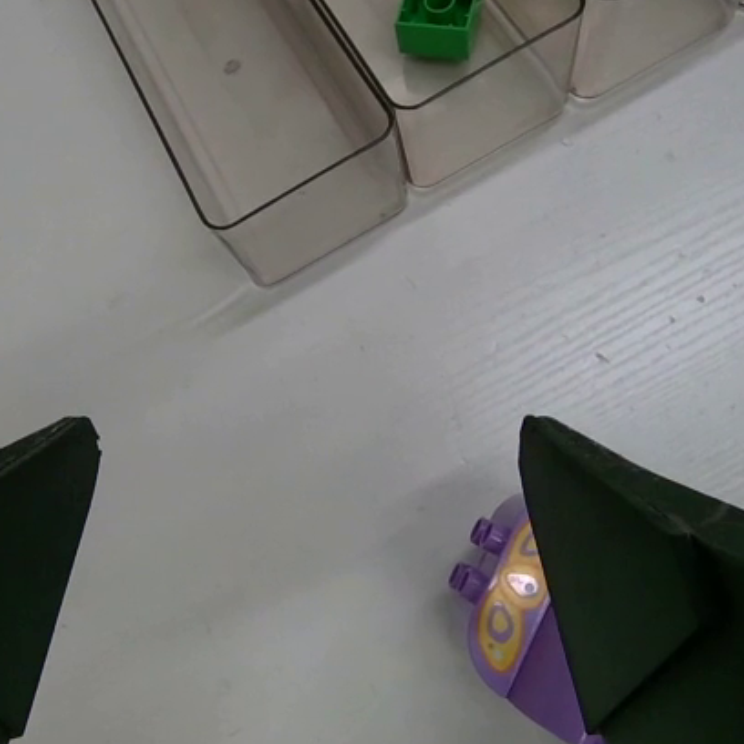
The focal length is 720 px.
Going 10 centimetres along the direction the fingers point: short of the small green brick still? Reply YES or NO.
Answer:
YES
What side-to-side motion aligns the claw with the small green brick in centimeters? A rough figure will do. Tell me briefly.
Answer:
Should be 5 centimetres to the right.
